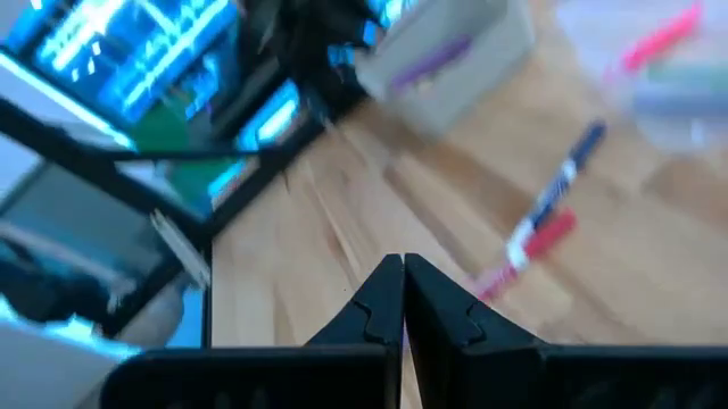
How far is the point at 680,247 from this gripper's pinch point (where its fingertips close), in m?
0.216

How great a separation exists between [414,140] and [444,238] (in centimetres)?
16.7

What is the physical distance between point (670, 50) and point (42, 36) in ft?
12.615

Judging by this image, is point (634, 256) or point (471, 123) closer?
point (634, 256)

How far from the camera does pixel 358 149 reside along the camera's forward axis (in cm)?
54.4

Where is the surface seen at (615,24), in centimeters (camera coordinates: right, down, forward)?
(25.0, -18.3, 36.9)

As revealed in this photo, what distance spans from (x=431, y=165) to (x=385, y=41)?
19.5cm

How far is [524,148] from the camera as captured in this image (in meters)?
0.350

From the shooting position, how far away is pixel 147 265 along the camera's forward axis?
140.8 cm

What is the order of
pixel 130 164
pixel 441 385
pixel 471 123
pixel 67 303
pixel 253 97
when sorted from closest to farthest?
pixel 441 385 < pixel 471 123 < pixel 130 164 < pixel 67 303 < pixel 253 97

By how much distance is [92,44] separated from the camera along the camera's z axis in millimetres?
2927

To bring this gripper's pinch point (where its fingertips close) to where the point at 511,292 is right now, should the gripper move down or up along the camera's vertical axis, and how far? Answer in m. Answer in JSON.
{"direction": "down", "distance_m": 0.048}

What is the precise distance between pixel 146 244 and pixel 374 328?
1601 mm

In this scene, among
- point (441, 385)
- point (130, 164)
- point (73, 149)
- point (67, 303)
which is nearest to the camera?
point (441, 385)

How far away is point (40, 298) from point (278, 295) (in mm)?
466

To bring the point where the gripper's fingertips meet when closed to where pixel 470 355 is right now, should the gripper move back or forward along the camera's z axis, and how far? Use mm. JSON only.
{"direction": "back", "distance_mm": 55}

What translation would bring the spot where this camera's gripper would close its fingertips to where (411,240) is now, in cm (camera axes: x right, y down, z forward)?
(3.2, 1.8, 26.4)

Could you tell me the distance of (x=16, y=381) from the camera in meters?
2.242

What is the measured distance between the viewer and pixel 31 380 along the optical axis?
2.279 meters

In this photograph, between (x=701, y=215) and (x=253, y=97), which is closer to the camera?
(x=701, y=215)

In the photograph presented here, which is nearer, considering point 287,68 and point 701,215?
point 701,215

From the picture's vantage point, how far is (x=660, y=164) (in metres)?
0.262

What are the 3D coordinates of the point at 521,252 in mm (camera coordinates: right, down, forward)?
(117, 37, 282)

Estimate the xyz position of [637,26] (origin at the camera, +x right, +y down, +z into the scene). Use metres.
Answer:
(0.258, -0.171, 0.351)

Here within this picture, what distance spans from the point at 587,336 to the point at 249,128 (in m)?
0.873

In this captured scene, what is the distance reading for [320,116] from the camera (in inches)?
25.53

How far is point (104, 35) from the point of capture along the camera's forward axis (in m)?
2.923
